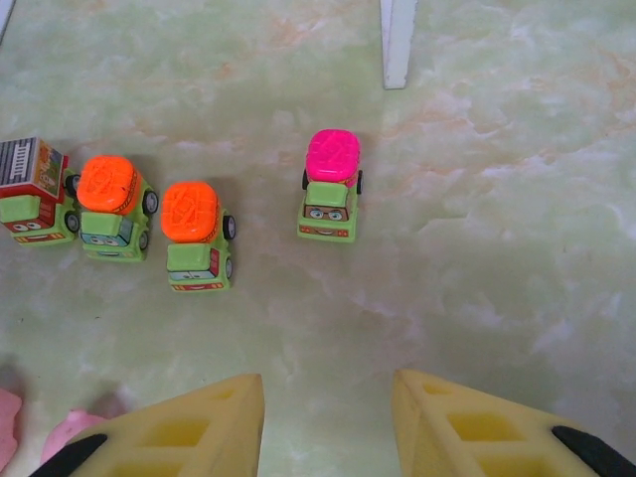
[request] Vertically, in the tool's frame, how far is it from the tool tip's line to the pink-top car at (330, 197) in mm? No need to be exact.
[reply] 14 millimetres up
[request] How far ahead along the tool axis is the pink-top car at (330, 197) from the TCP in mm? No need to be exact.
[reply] roughly 103 millimetres
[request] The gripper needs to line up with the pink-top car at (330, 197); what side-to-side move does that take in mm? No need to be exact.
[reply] 3 millimetres to the right
